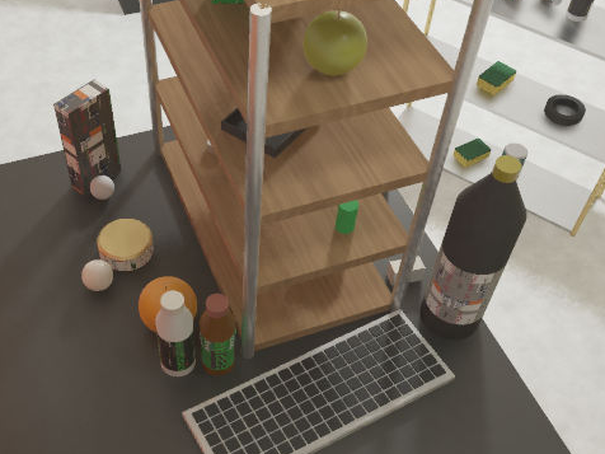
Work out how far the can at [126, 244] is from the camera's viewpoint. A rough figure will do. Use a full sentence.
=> The can at [126, 244] appears at a camera distance of 119 centimeters.
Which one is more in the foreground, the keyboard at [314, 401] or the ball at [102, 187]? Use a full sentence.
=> For the keyboard at [314, 401] versus the ball at [102, 187], closer to the camera is the keyboard.
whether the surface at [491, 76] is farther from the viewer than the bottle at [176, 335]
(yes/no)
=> Yes.
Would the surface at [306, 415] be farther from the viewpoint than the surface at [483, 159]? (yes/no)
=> No.
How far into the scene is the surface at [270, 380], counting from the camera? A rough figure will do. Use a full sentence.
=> The estimated depth of the surface at [270, 380] from the camera is 107 centimeters.
